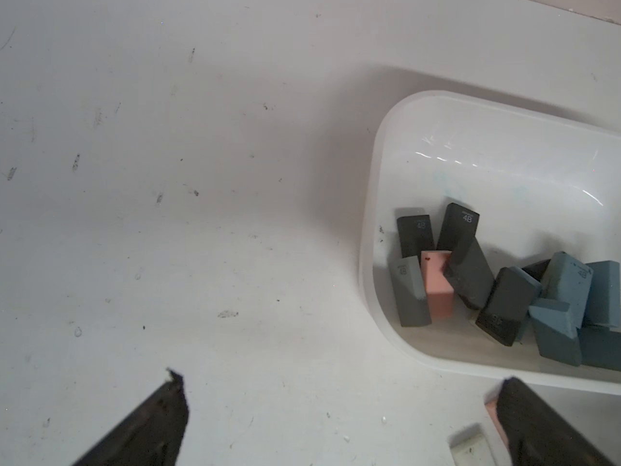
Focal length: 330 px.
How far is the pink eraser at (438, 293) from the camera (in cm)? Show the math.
Physical span ≈ 4.7 cm
Edges: (435, 251), (440, 319)
Span in the image = √((440 - 435)² + (319 - 251)²) = 68 px
Depth = focal length × physical span / span in the image = 330 × 4.7 / 68 = 22.8 cm
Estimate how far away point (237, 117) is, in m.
0.263
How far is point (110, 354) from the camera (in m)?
0.209
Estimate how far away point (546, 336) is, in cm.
22.9
